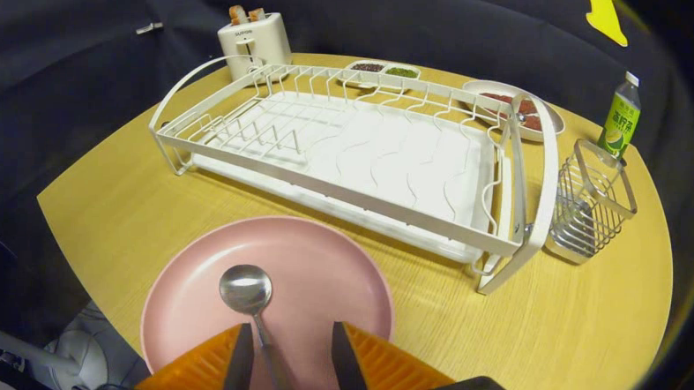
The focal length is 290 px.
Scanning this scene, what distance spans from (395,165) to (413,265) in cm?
14.4

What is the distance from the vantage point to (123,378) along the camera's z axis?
552 mm

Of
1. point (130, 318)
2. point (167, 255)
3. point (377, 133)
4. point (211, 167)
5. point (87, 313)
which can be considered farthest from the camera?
point (87, 313)

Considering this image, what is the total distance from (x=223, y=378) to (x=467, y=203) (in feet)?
0.921

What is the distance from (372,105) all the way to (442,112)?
4.66 inches

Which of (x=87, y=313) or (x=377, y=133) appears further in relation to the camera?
(x=87, y=313)

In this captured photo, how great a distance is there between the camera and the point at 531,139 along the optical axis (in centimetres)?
38.5

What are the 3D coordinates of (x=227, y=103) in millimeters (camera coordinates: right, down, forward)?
(-222, -209, 503)

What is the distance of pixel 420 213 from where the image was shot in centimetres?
20.1

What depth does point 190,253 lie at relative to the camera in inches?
8.53

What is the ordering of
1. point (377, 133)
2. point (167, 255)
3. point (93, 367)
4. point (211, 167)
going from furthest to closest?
1. point (93, 367)
2. point (377, 133)
3. point (211, 167)
4. point (167, 255)

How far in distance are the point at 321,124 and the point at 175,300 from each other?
322 mm

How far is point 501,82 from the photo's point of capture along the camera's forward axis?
25.44 inches

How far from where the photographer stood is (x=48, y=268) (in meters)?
0.553

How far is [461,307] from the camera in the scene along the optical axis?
8.17 inches

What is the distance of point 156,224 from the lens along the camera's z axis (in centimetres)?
27.8

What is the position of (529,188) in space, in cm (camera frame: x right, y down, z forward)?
(23.6, -1.4, 31.6)

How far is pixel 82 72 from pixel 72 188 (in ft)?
1.943

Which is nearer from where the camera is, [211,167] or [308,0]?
[211,167]

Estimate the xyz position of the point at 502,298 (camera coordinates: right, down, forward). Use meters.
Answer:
(0.139, 0.096, 0.208)

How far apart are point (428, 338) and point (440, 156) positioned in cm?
24.4

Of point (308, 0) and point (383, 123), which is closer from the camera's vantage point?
point (383, 123)

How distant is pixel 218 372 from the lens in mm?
81
